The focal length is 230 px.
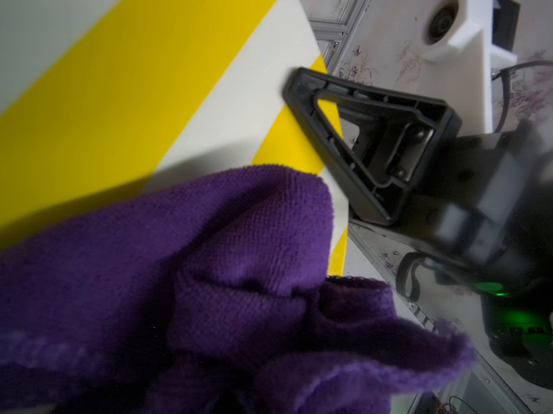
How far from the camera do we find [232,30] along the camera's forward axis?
0.082 meters

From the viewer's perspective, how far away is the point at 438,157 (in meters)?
0.110

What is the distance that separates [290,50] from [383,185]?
70 millimetres

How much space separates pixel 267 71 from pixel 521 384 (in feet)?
3.103

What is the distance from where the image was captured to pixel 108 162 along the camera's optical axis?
0.213 ft

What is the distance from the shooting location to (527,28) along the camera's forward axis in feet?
1.365

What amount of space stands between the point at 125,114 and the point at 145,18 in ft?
0.085

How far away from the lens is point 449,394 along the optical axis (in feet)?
1.854

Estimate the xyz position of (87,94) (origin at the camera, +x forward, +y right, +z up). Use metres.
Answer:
(0.060, -0.049, 0.028)

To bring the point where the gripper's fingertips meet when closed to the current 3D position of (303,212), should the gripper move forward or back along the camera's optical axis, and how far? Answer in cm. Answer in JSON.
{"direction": "back", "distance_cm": 3.2}

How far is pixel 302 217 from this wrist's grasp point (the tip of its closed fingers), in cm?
5.7

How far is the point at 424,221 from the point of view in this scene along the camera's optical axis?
0.328 ft

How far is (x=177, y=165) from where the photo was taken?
0.253ft

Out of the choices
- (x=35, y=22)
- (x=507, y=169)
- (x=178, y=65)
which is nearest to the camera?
(x=35, y=22)

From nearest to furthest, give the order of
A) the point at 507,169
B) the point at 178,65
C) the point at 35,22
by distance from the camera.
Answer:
1. the point at 35,22
2. the point at 178,65
3. the point at 507,169

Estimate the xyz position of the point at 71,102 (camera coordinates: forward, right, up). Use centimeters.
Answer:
(5.9, -5.2, 2.5)

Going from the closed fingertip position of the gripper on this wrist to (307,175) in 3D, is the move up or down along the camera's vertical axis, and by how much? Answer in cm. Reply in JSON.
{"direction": "up", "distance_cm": 5.8}

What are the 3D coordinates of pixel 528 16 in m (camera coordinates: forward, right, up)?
(0.410, 0.449, 0.319)

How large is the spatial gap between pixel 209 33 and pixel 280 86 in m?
0.034

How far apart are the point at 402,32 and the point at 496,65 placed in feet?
1.844

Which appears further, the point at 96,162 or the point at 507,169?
the point at 507,169

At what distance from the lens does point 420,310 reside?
69.9 centimetres

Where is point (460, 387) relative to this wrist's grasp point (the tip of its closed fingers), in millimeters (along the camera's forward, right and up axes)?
(488, 459, -373)

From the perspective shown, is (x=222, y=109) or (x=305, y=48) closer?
(x=222, y=109)

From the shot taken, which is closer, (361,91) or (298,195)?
(298,195)

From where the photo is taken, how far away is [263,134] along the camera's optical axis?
99 millimetres

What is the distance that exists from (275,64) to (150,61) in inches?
1.95
